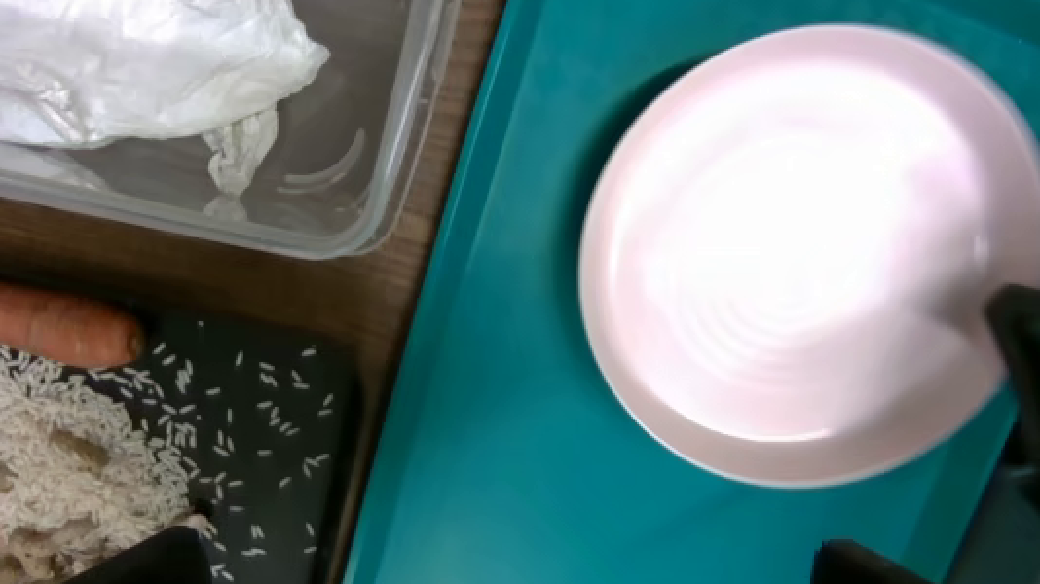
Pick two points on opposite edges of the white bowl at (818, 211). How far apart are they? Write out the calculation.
True span ≈ 21.1 cm
Edges: (714, 470), (910, 35)
Span in pixels = √((910 - 714)² + (470 - 35)²) = 477 px
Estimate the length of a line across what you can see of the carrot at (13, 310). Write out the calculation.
True span ≈ 2.3 cm
Edges: (6, 343), (19, 286)
Span in pixels = √((19 - 6)² + (343 - 286)²) = 58 px
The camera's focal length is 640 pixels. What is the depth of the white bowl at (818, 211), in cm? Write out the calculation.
Distance = focal length · true span / span in pixels = 640 · 21.1 / 477 = 28.3 cm
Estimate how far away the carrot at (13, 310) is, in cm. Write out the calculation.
Distance = focal length · true span / span in pixels = 640 · 2.3 / 58 = 25.4 cm
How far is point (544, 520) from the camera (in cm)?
31.4
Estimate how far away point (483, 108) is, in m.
0.260
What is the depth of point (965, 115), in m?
0.281
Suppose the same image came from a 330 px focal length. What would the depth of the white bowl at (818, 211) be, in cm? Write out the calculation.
Distance = focal length · true span / span in pixels = 330 · 21.1 / 477 = 14.6 cm
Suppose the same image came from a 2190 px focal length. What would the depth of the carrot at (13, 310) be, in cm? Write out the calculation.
Distance = focal length · true span / span in pixels = 2190 · 2.3 / 58 = 86.8 cm
